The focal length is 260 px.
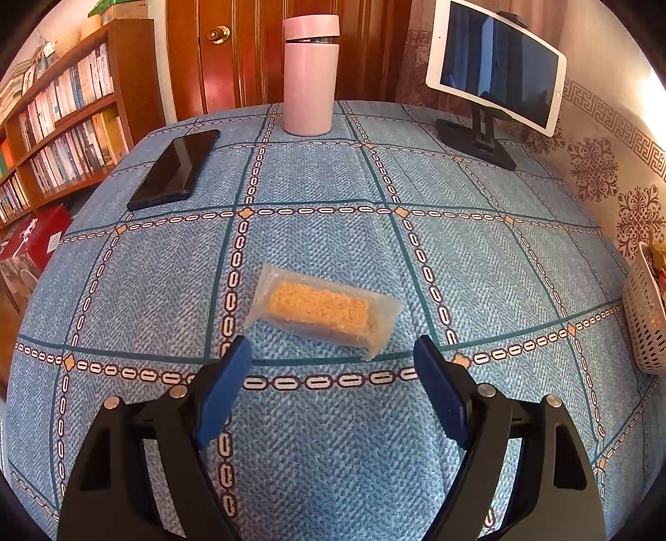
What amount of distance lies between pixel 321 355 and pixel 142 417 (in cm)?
8.9

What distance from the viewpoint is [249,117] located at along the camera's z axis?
33.8 centimetres

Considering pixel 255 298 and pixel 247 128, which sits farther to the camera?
pixel 247 128

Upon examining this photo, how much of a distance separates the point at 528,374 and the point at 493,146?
339mm

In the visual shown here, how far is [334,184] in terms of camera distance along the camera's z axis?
0.217 m

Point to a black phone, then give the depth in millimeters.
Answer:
[175,168], 223 millimeters

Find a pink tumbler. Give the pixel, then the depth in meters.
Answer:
[310,75], 0.227 meters

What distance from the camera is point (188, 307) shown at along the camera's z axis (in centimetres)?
13.4

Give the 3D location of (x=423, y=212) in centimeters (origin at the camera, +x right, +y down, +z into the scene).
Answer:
(7.8, -5.1, 20.2)

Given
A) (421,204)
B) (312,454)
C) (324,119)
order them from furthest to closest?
(324,119), (421,204), (312,454)

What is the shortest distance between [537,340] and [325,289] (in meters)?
0.152

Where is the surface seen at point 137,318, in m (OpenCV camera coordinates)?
(-0.120, 0.029, 0.125)

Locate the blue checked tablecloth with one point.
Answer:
(333,436)

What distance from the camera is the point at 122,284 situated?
0.454ft

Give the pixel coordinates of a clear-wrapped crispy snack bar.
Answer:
(322,310)

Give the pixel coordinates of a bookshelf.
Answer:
(54, 121)

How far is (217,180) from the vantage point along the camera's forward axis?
21.5cm

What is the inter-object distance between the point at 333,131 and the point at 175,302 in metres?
0.282

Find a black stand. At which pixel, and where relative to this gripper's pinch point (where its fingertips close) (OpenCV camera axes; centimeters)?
(477, 143), offset (22.4, -23.1, 17.6)

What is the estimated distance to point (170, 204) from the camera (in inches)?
7.71

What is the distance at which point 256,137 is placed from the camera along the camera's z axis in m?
0.280

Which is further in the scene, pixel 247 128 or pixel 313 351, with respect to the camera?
pixel 247 128

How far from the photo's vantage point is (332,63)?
22.4 cm
